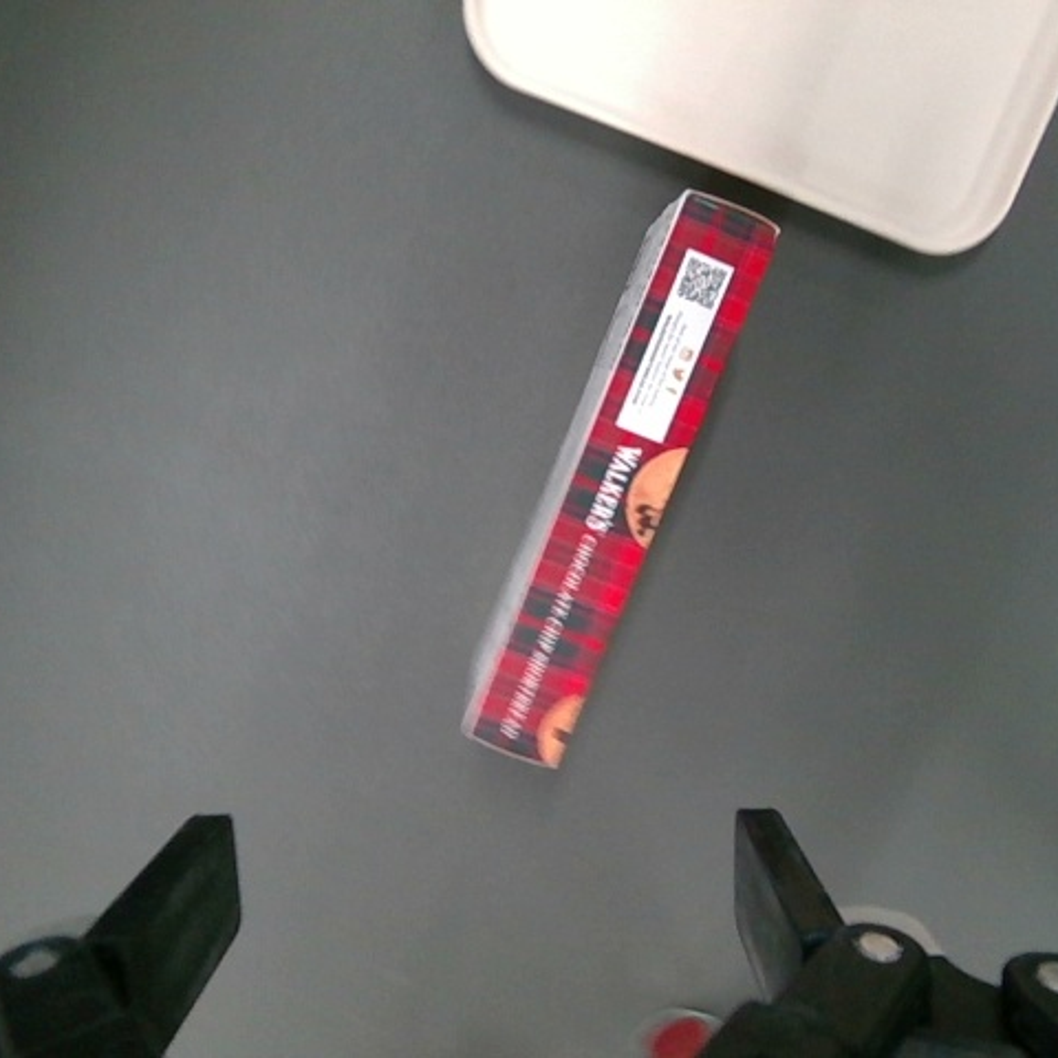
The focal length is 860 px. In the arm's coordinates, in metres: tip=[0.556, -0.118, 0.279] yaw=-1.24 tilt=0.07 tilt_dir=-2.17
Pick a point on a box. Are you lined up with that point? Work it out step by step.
Box: pixel (704, 254)
Where the gripper would land: (492, 529)
Error right in the image ≈ 0.084 m
Error up in the image ≈ 0.121 m
Image right, in the arm's axes = (cos(yaw), sin(yaw)) = (cos(-1.24), sin(-1.24)) = (0.325, -0.946)
Image up, in the arm's axes = (-sin(yaw), cos(yaw)) = (0.946, 0.325)
Move = error right · image right + error up · image up = 0.084 · (0.325, -0.946) + 0.121 · (0.946, 0.325) = (0.142, -0.040) m
New position = tip + move = (0.556, -0.118) + (0.142, -0.040) = (0.698, -0.158) m
Length of the move = √(0.142² + (-0.040)²) = 0.148 m
Lined up (within 0.02 m)? 0.148 ≥ 0.02, so no
